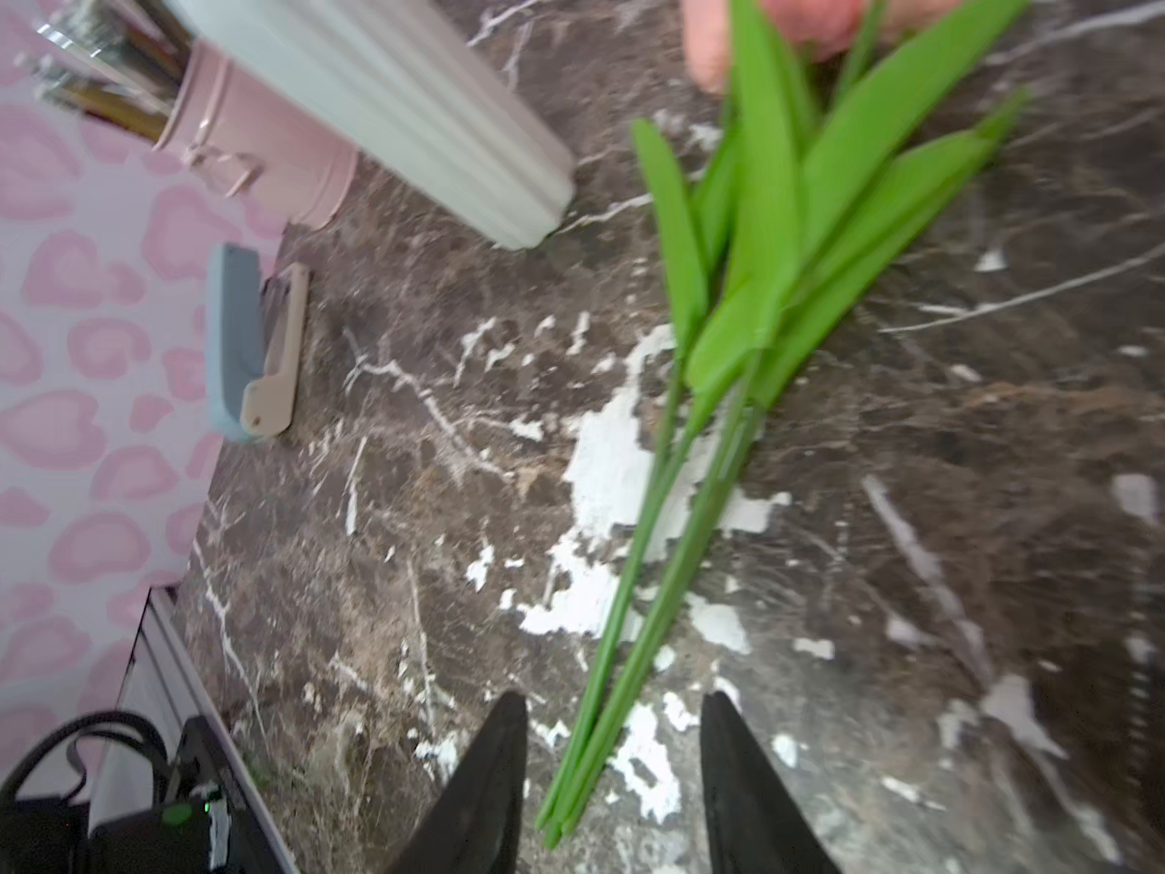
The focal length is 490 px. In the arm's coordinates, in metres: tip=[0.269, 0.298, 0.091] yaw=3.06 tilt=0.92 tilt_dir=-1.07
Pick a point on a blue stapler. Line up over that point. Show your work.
Blue stapler: pixel (251, 356)
Going straight down, the gripper lands at: (759, 664)
Gap right in the picture: about -0.381 m
Gap up in the picture: about 0.184 m
Picture right, in the arm's axes = (cos(yaw), sin(yaw)) = (cos(3.06), sin(3.06)) = (-0.997, 0.082)
Picture up, in the arm's axes = (-sin(yaw), cos(yaw)) = (-0.082, -0.997)
Move = gap right * picture right + gap up * picture up = -0.381 * (-0.997, 0.082) + 0.184 * (-0.082, -0.997) = (0.365, -0.215) m
New position = tip + move = (0.269, 0.298) + (0.365, -0.215) = (0.634, 0.083) m
Distance to move = sqrt(0.365^2 + (-0.215)^2) = 0.424 m
Lined up before moving (within 0.02 m)? 0.424 >= 0.02, so no
